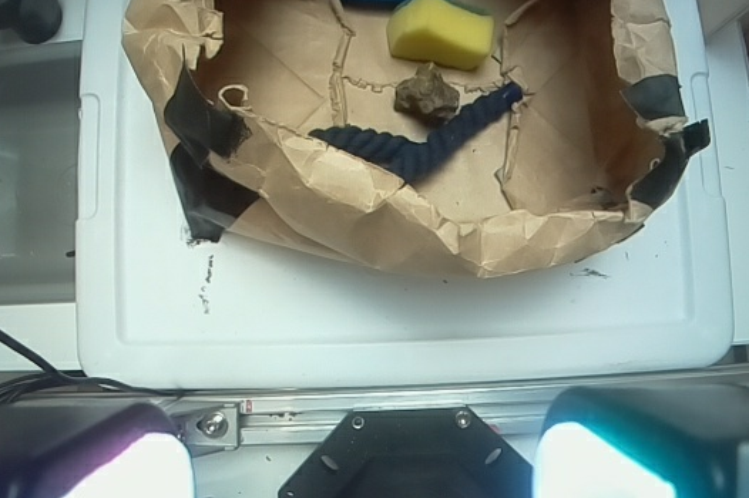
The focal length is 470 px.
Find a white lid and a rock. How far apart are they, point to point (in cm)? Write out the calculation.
White lid: pixel (386, 322), depth: about 28.5 cm
Rock: pixel (427, 93), depth: about 27.5 cm
Offset in the image plane: about 13.8 cm
Depth offset = 28.5 - 27.5 = 1.0 cm
Total distance = sqrt(offset in the image plane^2 + depth offset^2) = sqrt(13.8^2 + 1.0^2) = 13.8 cm
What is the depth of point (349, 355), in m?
0.284
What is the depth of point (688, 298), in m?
0.281
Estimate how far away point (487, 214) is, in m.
0.291
